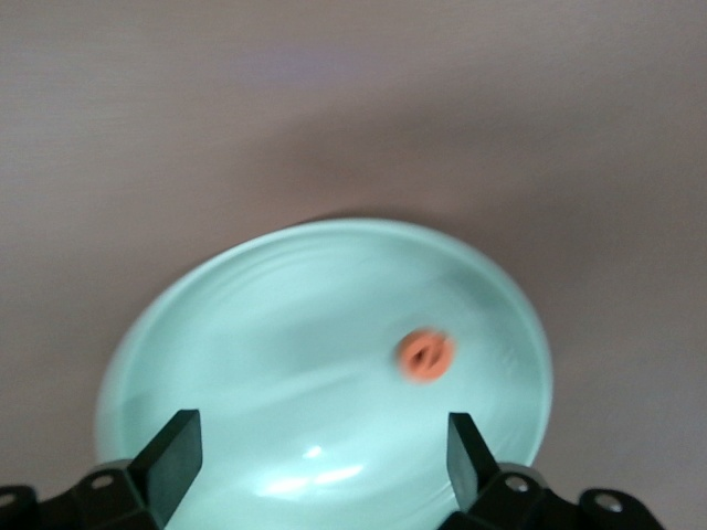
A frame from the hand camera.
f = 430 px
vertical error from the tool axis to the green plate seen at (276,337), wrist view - Up 23 millimeters
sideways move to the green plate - Left 25 millimeters
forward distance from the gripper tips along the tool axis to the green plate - 36 millimeters
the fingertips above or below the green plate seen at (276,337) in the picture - Below
